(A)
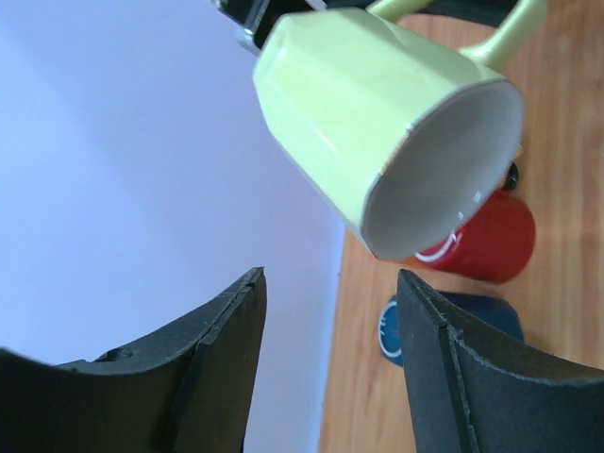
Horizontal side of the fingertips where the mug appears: right
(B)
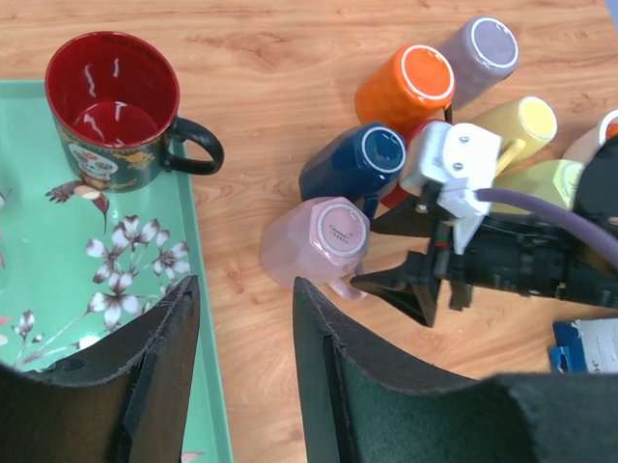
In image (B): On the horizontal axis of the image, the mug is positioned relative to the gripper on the left.
